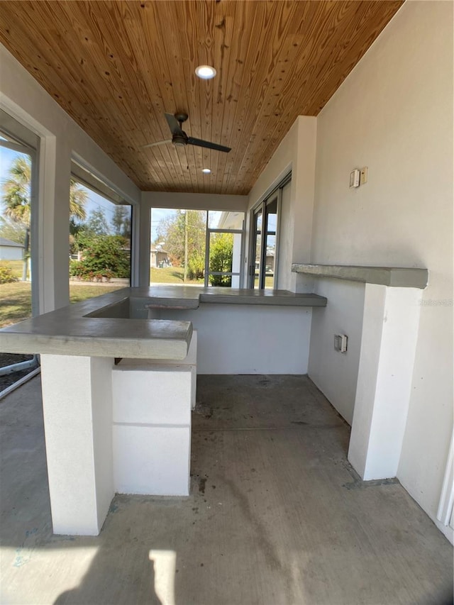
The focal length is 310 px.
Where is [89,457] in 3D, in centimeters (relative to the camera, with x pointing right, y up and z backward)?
(-59, -66, -132)

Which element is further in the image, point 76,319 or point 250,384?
point 250,384

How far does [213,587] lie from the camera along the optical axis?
1.15m

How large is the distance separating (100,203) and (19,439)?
380 cm

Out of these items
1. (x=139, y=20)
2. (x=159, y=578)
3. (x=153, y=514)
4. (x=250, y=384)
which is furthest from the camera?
(x=250, y=384)

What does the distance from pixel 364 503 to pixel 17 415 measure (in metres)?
2.43

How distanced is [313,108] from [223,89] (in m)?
0.97

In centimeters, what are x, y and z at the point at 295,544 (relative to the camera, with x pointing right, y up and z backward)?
(30, -106, -134)

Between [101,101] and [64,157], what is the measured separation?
2.38 feet

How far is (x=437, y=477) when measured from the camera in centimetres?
145

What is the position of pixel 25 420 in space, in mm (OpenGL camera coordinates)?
(-1505, -878, -2293)

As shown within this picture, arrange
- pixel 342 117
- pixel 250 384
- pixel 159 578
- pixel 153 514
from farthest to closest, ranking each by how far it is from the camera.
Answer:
pixel 250 384 → pixel 342 117 → pixel 153 514 → pixel 159 578

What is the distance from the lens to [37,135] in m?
3.02

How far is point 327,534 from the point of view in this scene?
1396mm

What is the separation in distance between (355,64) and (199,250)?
5619 millimetres

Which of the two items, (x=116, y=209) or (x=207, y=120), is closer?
(x=207, y=120)

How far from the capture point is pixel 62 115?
329cm

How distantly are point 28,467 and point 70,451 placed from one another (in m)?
0.76

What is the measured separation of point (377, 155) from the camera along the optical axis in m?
2.09

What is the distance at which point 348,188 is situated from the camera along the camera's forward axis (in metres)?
2.53

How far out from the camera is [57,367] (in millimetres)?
1274

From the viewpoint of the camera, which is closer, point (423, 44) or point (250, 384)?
point (423, 44)

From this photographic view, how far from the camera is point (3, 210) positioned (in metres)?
2.61
